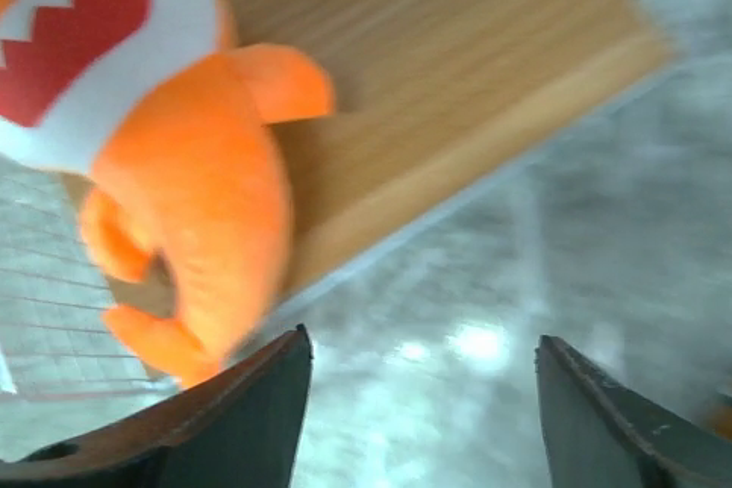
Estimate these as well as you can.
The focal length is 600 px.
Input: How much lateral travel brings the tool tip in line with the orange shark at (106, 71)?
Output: Around 4.7 in left.
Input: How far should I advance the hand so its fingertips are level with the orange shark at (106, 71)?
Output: 4.3 in more.
